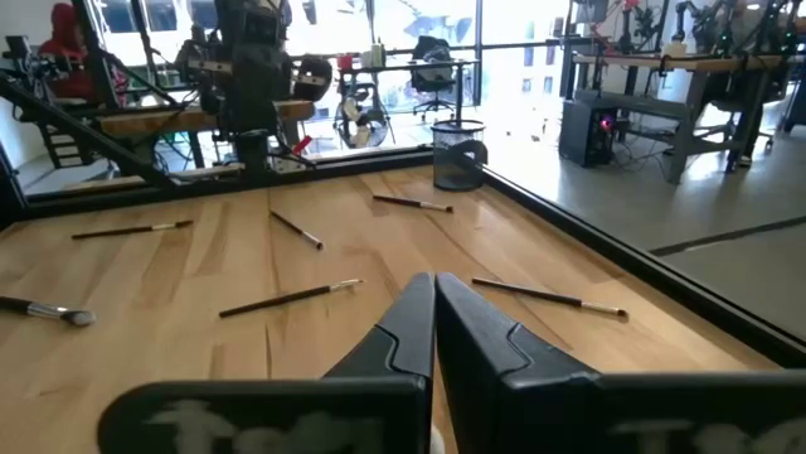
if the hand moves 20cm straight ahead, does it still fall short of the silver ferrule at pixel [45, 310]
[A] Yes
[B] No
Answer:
[A] Yes
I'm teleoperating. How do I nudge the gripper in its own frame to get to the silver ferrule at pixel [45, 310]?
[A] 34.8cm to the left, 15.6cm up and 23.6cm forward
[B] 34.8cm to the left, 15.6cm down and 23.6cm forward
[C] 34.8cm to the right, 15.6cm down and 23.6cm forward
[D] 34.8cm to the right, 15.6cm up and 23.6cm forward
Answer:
[B] 34.8cm to the left, 15.6cm down and 23.6cm forward
